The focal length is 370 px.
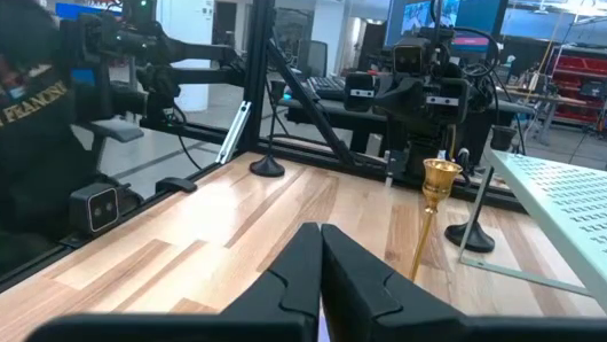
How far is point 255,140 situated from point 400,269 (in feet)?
1.51

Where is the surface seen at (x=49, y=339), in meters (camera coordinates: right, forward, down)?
(-0.023, 0.032, 0.015)

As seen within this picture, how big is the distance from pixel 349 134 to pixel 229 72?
1.644 feet

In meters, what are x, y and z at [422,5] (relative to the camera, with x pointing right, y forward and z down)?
(0.383, 1.222, -0.537)

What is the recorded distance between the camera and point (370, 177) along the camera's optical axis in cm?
76.0

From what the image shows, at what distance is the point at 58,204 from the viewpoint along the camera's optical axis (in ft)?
1.46

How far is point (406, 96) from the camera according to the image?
533 millimetres

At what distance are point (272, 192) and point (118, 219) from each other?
0.807 feet

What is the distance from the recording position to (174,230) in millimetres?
457

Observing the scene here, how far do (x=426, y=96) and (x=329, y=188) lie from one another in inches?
9.16

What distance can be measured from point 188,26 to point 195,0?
24.5 cm

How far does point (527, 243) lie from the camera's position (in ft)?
1.89

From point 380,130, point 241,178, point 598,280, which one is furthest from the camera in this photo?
point 380,130

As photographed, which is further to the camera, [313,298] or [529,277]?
[529,277]

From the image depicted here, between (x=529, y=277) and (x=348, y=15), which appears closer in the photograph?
(x=529, y=277)

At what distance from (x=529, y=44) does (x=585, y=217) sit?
14.059 feet

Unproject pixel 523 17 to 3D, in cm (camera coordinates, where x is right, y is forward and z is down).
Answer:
(222.3, 384.4, -154.6)

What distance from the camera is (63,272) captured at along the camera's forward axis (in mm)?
349

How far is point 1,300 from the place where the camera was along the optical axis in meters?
0.30

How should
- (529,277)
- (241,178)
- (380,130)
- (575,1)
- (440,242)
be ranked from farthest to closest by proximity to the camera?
(575,1) → (380,130) → (241,178) → (440,242) → (529,277)

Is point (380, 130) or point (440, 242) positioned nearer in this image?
point (440, 242)

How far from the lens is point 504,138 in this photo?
1.621ft

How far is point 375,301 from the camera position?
2.40 inches
